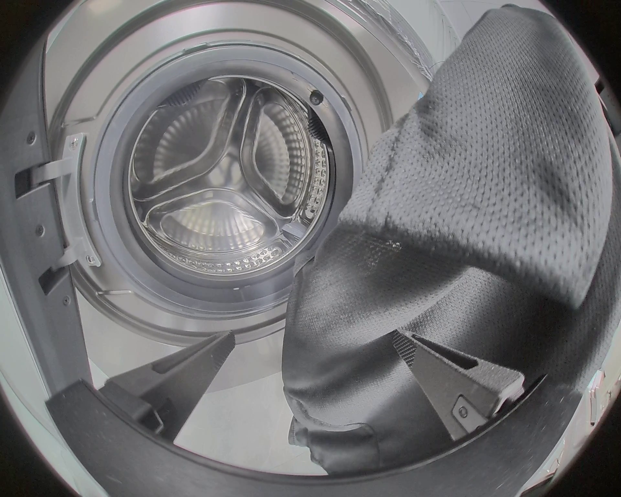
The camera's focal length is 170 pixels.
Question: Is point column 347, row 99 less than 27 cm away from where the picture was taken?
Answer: yes

